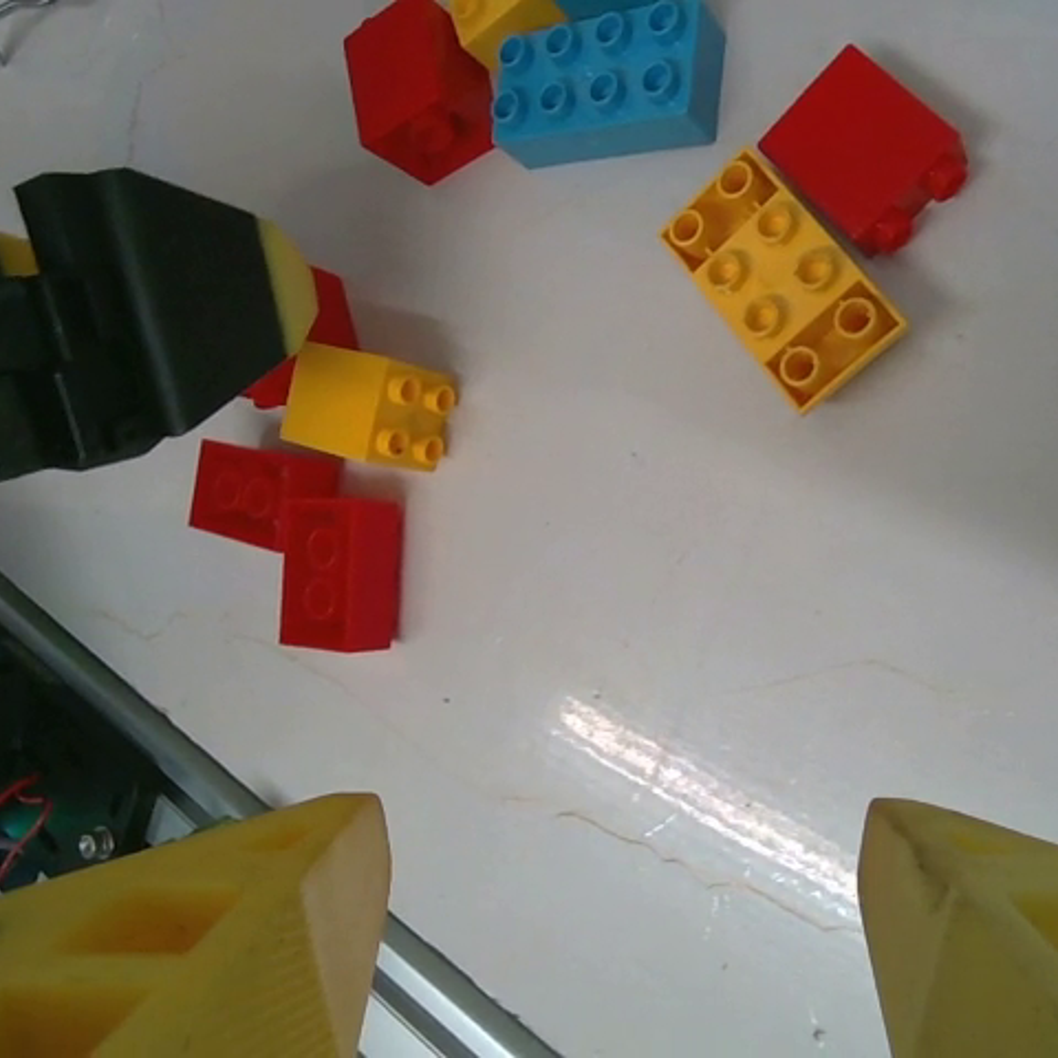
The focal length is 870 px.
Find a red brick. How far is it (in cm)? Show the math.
Position in the image: (865, 144)
Edge pixels: (803, 95), (924, 206)
Apparent size = √((924 - 803)² + (206 - 95)²) = 164 px
True size ≈ 4.1 cm
Depth = focal length × true size / apparent size = 870 × 4.1 / 164 = 21.7 cm
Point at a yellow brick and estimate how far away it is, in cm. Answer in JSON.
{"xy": [783, 276], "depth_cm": 20.7}
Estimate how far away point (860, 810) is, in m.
0.21
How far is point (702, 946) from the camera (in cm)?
22.9
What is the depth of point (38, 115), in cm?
41.3
